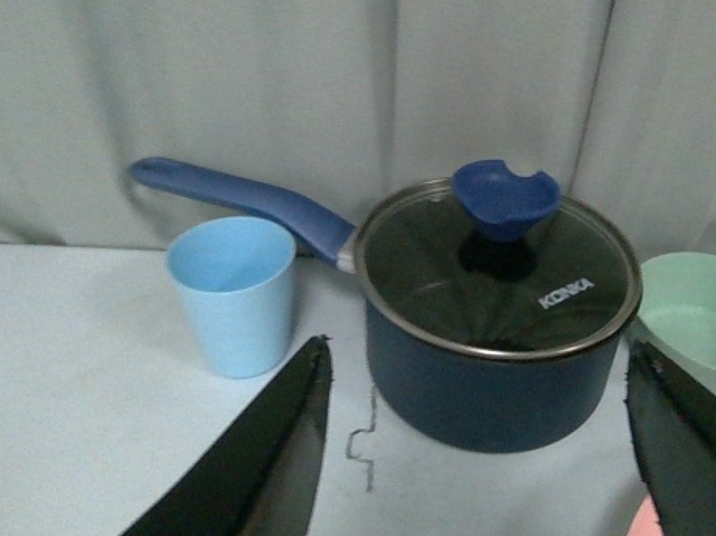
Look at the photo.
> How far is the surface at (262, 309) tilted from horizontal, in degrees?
82
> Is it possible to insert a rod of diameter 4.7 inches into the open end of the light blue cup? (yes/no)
no
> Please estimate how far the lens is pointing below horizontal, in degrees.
39
